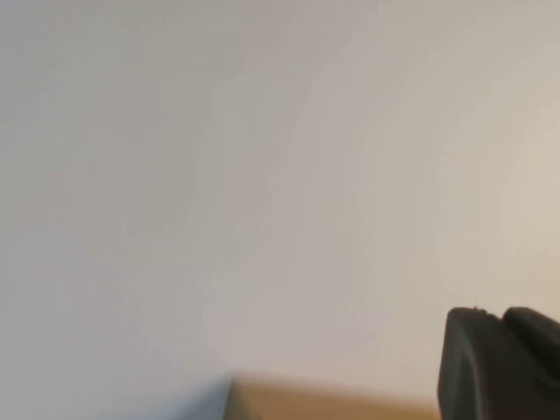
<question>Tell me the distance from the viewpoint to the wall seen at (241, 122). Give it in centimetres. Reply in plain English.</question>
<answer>60.3 cm, roughly.</answer>
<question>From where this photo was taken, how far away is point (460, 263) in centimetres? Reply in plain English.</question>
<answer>I'd say 68.6 cm.</answer>
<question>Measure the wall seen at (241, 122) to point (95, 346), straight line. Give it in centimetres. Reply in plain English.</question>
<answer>About 26.5 cm.</answer>
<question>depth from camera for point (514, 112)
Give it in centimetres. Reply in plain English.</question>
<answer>The camera is 66.5 cm from point (514, 112).</answer>
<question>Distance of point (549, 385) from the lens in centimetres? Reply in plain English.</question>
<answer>Point (549, 385) sits about 8.9 cm away.</answer>
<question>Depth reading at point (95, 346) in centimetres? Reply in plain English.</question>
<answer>I'd say 61.5 cm.</answer>
